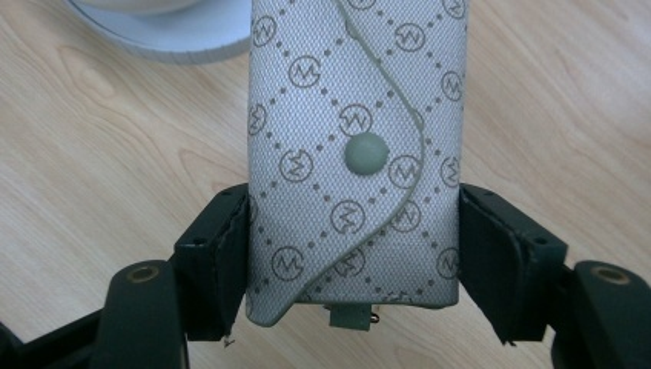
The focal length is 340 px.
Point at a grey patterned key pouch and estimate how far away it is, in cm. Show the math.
Position in the image: (358, 60)
Edge pixels: (250, 161), (458, 164)
Span in pixels = √((458 − 250)² + (164 − 161)²) = 208 px
Real span ≈ 5.4 cm
Depth = focal length × real span ÷ span in pixels = 340 × 5.4 ÷ 208 = 8.8 cm
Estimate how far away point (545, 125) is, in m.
0.23
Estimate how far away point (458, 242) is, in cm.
8.8
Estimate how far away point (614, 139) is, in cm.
22.9
